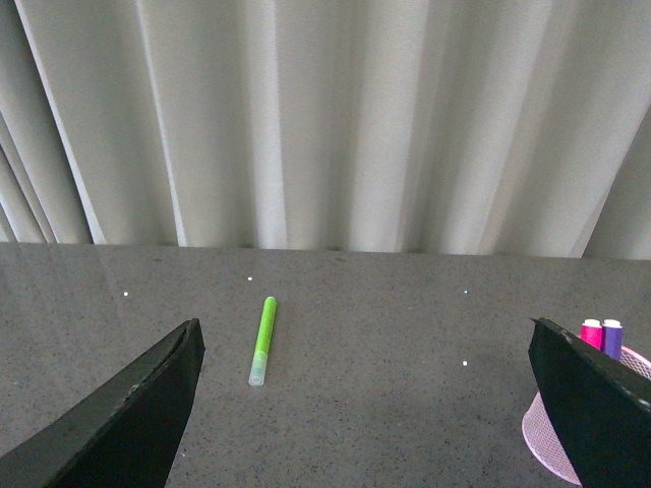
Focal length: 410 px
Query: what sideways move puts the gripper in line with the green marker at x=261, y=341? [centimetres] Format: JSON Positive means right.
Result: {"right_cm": -8.2}
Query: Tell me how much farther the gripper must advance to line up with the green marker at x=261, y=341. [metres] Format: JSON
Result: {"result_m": 0.279}
